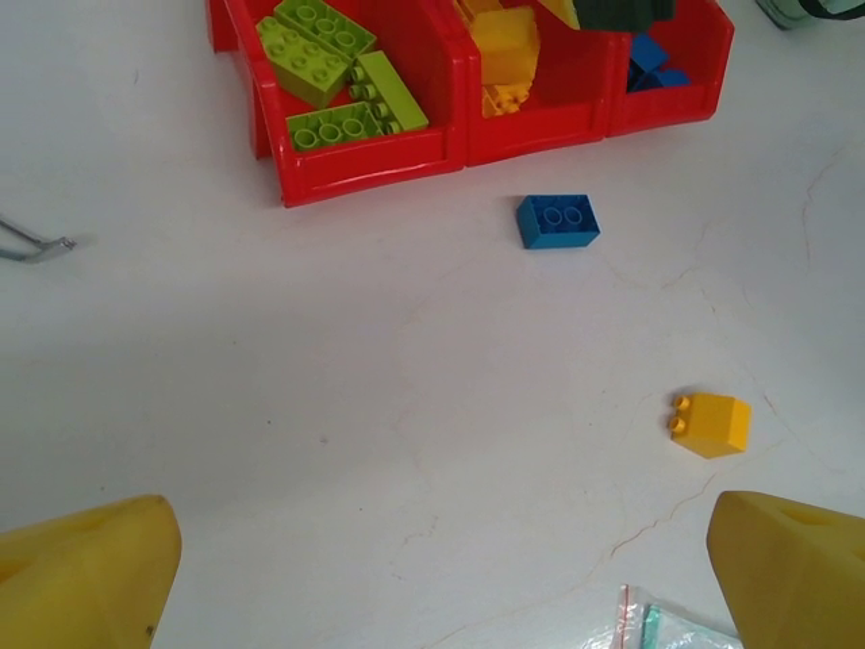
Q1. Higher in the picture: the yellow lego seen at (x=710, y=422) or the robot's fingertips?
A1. The yellow lego seen at (x=710, y=422).

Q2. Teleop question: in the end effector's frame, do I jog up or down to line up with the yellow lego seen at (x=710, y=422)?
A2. Down.

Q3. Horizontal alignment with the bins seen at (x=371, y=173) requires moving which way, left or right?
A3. Left.

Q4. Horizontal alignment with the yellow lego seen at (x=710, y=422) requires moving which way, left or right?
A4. Right.

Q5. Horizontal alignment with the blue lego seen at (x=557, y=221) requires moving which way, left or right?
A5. Right.

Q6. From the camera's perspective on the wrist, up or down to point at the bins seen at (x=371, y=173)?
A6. Up.

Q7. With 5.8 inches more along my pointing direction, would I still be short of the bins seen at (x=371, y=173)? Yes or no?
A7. Yes.

